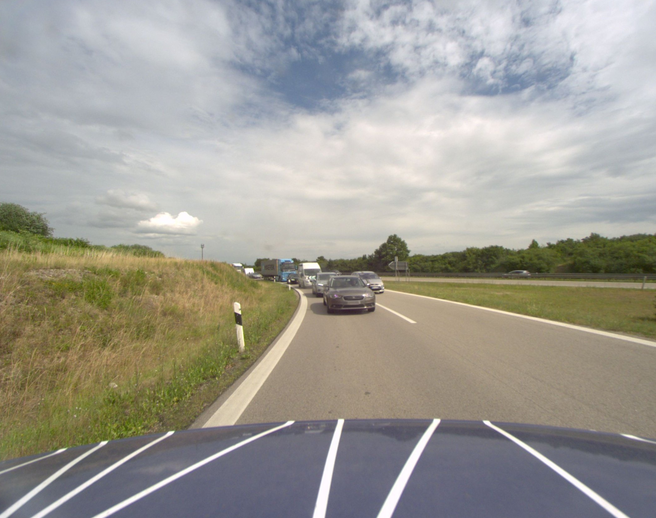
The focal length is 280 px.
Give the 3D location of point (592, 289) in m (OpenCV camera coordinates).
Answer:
(21.08, 2.43, 21.30)

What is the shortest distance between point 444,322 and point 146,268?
1377 centimetres

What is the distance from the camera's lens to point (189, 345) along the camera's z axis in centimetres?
827

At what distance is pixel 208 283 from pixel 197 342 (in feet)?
31.4

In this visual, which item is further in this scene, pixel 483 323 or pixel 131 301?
pixel 131 301

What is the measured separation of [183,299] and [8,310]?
6312 mm

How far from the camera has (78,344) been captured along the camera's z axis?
6.52m

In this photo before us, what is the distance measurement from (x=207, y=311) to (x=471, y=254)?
6724 cm

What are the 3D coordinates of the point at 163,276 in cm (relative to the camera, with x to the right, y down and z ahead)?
(-773, 85, 1381)

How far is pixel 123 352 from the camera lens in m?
7.01

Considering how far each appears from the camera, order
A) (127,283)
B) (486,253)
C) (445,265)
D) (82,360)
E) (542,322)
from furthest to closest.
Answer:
1. (445,265)
2. (486,253)
3. (127,283)
4. (542,322)
5. (82,360)

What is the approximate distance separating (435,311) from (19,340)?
11706mm

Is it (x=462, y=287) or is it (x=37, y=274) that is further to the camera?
(x=462, y=287)

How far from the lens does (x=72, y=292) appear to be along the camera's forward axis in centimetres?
786

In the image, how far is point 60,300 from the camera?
24.6 feet

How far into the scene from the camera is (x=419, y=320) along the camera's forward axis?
9.34 m

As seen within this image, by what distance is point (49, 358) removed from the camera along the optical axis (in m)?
5.72

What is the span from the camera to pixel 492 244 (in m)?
61.8

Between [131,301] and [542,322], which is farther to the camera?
[131,301]

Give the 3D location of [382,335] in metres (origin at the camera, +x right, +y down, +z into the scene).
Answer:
(1.47, 2.04, 7.35)

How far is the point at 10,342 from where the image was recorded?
18.2 feet

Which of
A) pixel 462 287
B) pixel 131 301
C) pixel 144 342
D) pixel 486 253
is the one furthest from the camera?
pixel 486 253

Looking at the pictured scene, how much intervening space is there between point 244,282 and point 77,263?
17.0 metres
